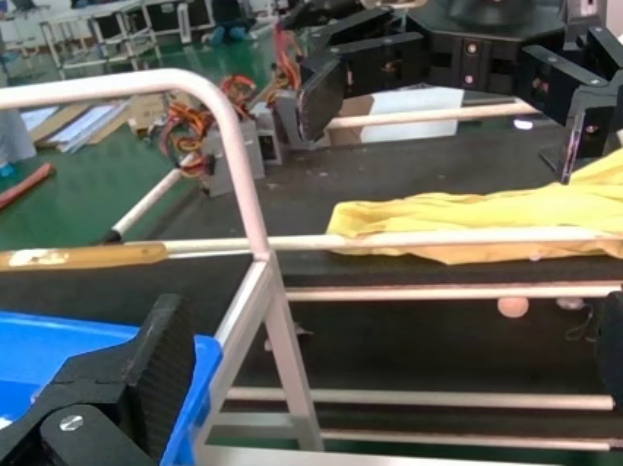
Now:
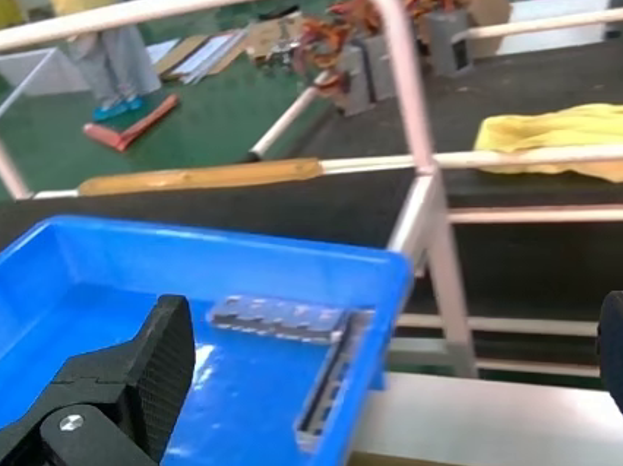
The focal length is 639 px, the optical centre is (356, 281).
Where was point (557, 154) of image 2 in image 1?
[396, 239]
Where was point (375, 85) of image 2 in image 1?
hidden
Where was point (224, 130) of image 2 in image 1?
[105, 200]
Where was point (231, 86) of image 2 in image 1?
[115, 156]
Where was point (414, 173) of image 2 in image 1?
[252, 258]
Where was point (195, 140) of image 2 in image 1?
[69, 210]
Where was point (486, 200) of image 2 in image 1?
[334, 280]
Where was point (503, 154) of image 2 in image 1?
[348, 238]
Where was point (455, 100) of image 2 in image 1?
[315, 184]
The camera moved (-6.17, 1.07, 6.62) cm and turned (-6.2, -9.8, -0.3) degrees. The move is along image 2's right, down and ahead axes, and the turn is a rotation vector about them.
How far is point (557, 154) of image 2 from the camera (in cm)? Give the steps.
In image 1: (396, 239)
Lens distortion: small
With the camera's turn undone = (396, 239) rotated by (6.2, 9.8, 0.3) degrees = (510, 167)
Shift in x = 510 - 557 = -47 px
Pixels from centre = 510 - 356 = 154 px
Depth = (focal length × move right - pixels from centre × move ahead) / shift = (639 × (-6.17) - 154 × 6.62) / (-47) = (-3942.63 - 1019.48) / (-47) = -4962.11 / (-47) = 105.6 cm
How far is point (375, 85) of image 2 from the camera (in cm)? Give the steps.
In image 1: hidden, so can't triangulate
Depth by eye ≈ 153.6 cm
